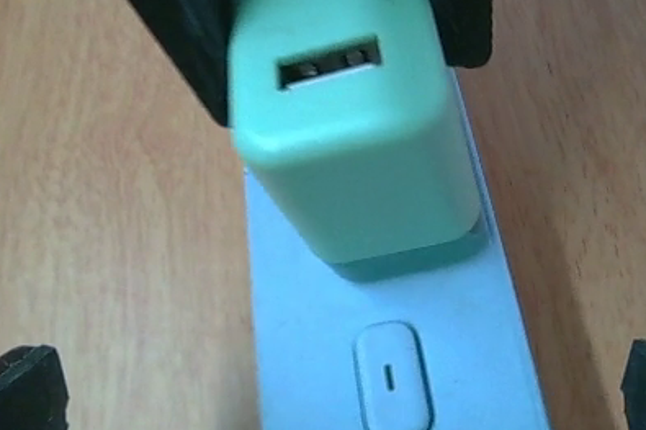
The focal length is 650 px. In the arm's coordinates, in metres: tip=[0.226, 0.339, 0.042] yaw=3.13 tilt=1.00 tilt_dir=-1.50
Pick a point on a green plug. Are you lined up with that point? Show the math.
Green plug: at (350, 144)
Spot straight below the gripper: (345, 389)
Gap right in the image ~ 0.007 m
Gap up in the image ~ 0.017 m
Image right, in the arm's axes = (cos(yaw), sin(yaw)) = (cos(3.13), sin(3.13)) = (-1.000, 0.012)
Image up, in the arm's axes = (-sin(yaw), cos(yaw)) = (-0.012, -1.000)
Move = gap right * image right + gap up * image up = 0.007 * (-1.000, 0.012) + 0.017 * (-0.012, -1.000) = (-0.007, -0.017) m
Target = tip + move = (0.226, 0.339) + (-0.007, -0.017) = (0.219, 0.322) m
Length of the move = sqrt((-0.007)**2 + (-0.017)**2) = 0.018 m
Lined up (within 0.02 m)? 0.018 < 0.02, so yes
